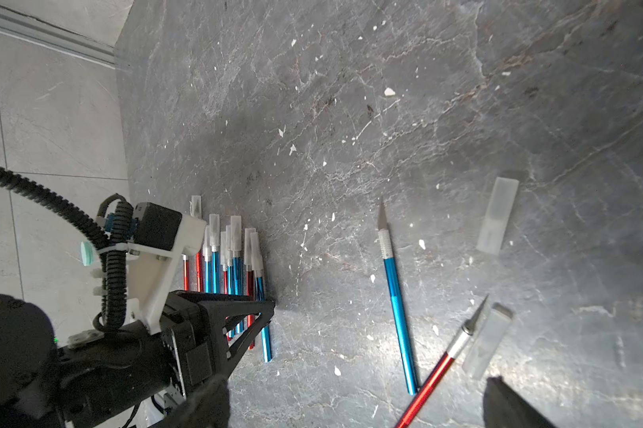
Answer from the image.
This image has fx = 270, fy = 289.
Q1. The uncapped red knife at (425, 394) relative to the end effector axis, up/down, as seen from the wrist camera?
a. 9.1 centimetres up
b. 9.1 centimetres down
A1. b

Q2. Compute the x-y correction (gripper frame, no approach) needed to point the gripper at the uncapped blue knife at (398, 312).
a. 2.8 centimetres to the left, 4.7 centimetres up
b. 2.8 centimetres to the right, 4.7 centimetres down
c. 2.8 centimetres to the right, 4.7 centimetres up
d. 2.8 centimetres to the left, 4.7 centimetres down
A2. b

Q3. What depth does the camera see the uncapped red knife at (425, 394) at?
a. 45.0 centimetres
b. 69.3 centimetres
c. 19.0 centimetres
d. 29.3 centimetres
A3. c

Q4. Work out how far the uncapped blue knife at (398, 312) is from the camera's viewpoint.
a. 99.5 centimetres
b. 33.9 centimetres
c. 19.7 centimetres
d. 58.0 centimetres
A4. c

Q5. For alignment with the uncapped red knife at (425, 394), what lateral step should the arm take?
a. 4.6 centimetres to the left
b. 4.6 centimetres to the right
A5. b

